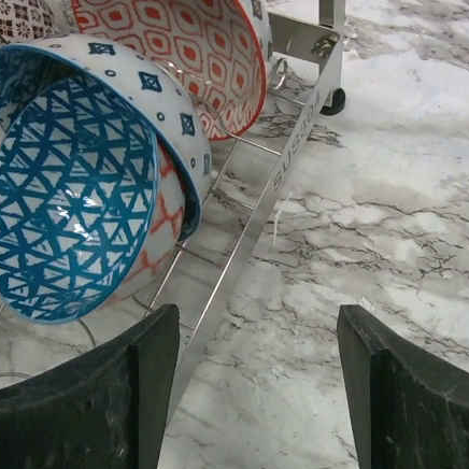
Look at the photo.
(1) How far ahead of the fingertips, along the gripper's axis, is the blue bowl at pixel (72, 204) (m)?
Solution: 0.098
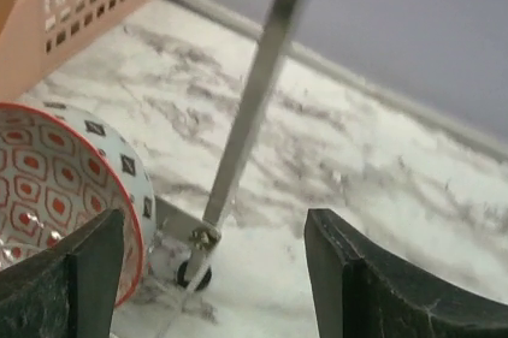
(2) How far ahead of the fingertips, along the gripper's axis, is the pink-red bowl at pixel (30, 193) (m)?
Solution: 0.071
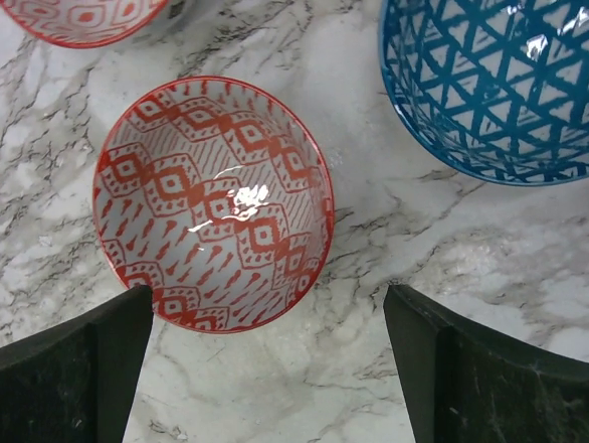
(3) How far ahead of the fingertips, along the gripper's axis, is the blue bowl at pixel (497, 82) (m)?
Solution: 0.096
